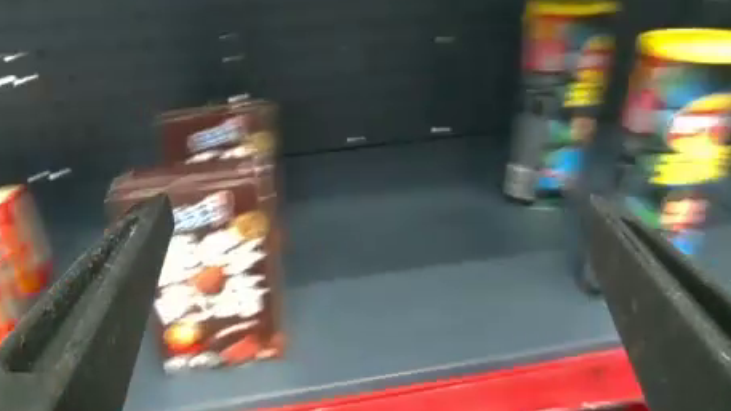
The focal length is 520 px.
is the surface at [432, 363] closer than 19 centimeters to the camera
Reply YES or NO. NO
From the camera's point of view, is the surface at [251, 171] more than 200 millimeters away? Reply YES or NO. YES
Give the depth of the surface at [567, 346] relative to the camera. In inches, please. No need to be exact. 15 inches
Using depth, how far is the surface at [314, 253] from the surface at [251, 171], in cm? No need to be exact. 19 centimeters
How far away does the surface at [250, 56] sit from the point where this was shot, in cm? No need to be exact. 56 centimeters
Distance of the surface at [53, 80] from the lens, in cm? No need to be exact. 52 centimeters
